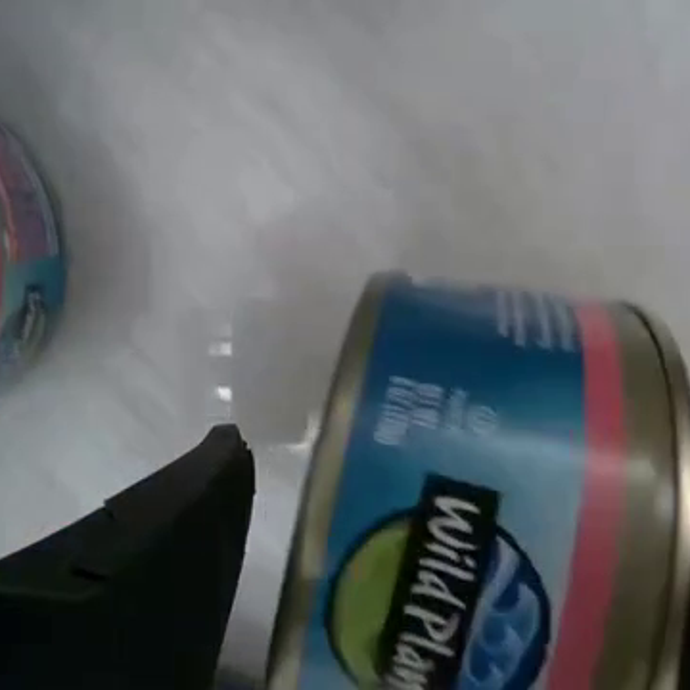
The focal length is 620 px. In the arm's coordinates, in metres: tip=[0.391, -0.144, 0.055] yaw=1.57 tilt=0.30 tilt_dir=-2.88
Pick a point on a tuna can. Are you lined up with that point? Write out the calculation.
Tuna can: pixel (497, 547)
Going straight down, the gripper lands at: (421, 458)
Offset right in the picture: about 0.009 m
Offset up in the picture: about -0.001 m
Picture right, in the arm's axes = (cos(yaw), sin(yaw)) = (cos(1.57), sin(1.57)) = (0.001, 1.000)
Picture up, in the arm's axes = (-sin(yaw), cos(yaw)) = (-1.000, 0.001)
Move = offset right * picture right + offset up * picture up = 0.009 * (0.001, 1.000) + (-0.001) * (-1.000, 0.001) = (0.001, 0.009) m
Goal = tip + move = (0.391, -0.144) + (0.001, 0.009) = (0.392, -0.135) m
Length of the move = sqrt(0.001^2 + 0.009^2) = 0.009 m
Lined up (within 0.02 m)? 0.009 < 0.02, so yes
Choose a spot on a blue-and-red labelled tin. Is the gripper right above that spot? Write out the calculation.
Blue-and-red labelled tin: pixel (2, 183)
Going straight down, the gripper lands at: (421, 458)
Offset right in the picture: about -0.079 m
Offset up in the picture: about 0.050 m
Picture right, in the arm's axes = (cos(yaw), sin(yaw)) = (cos(1.57), sin(1.57)) = (0.001, 1.000)
Picture up, in the arm's axes = (-sin(yaw), cos(yaw)) = (-1.000, 0.001)
Move = offset right * picture right + offset up * picture up = -0.079 * (0.001, 1.000) + 0.050 * (-1.000, 0.001) = (-0.050, -0.079) m
Goal = tip + move = (0.391, -0.144) + (-0.050, -0.079) = (0.341, -0.223) m
Length of the move = sqrt((-0.050)^2 + (-0.079)^2) = 0.093 m
Lined up (within 0.02 m)? 0.093 >= 0.02, so no
